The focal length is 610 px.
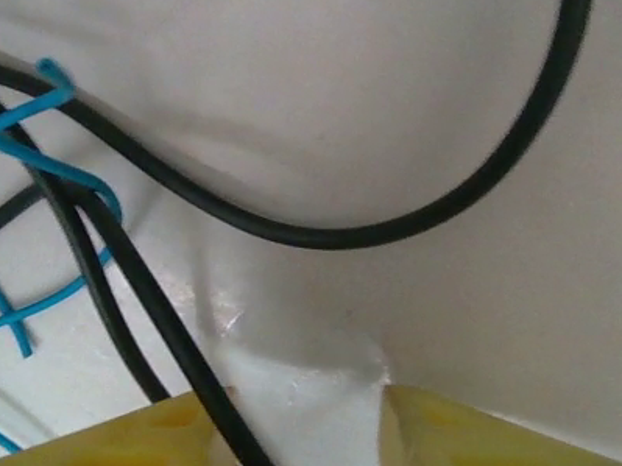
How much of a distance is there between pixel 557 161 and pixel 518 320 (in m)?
0.025

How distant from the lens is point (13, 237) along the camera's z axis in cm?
11.0

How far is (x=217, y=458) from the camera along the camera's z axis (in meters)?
0.079

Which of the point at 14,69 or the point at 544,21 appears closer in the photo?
the point at 544,21

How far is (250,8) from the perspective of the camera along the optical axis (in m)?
0.087

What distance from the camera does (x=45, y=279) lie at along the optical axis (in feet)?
0.365

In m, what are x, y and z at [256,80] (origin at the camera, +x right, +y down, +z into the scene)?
(-0.008, -0.023, 0.090)

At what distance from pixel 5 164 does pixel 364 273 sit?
0.213 ft

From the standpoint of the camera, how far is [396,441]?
0.267 feet

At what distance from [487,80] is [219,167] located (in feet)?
0.138

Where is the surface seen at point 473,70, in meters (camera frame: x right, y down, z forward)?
(0.022, -0.022, 0.082)

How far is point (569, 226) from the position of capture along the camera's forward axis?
3.40 inches

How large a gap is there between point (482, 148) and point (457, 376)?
0.037 meters

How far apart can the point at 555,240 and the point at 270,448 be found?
2.41 inches

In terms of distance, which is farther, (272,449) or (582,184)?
(272,449)

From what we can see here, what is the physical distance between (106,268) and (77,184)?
0.025m

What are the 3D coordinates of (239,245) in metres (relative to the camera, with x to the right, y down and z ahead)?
(-0.012, 0.002, 0.100)

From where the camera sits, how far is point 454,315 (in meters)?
0.095

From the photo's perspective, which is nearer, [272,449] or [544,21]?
[544,21]

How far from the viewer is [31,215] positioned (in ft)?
0.353

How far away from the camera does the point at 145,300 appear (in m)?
0.084
